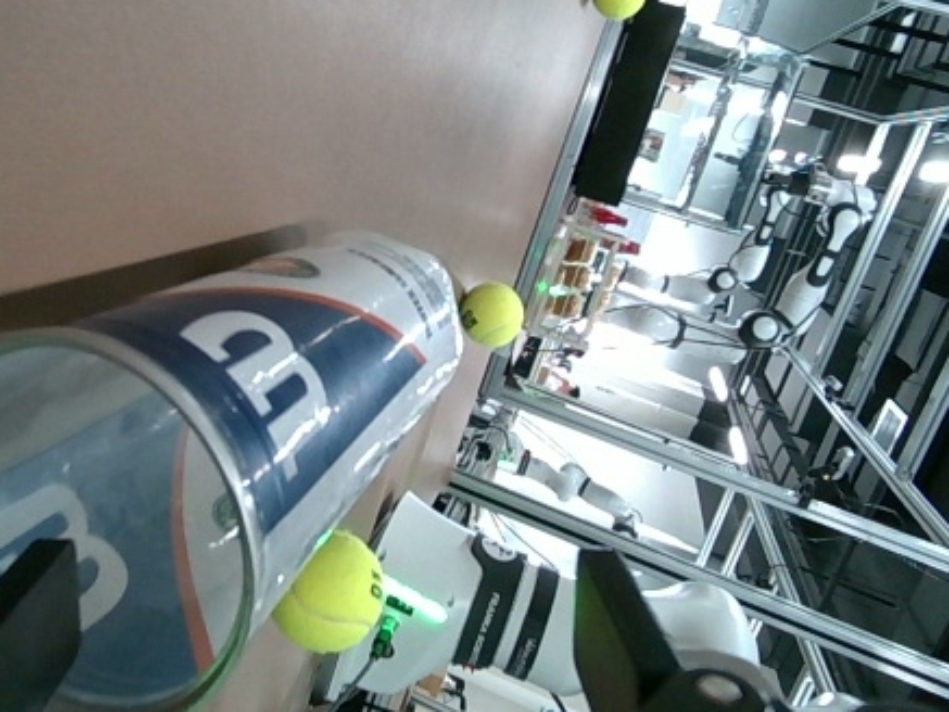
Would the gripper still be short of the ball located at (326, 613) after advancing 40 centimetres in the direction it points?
No.
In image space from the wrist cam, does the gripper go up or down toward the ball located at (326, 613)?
Down.
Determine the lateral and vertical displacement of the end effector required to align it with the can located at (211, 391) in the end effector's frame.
Left 2 centimetres; up 4 centimetres.
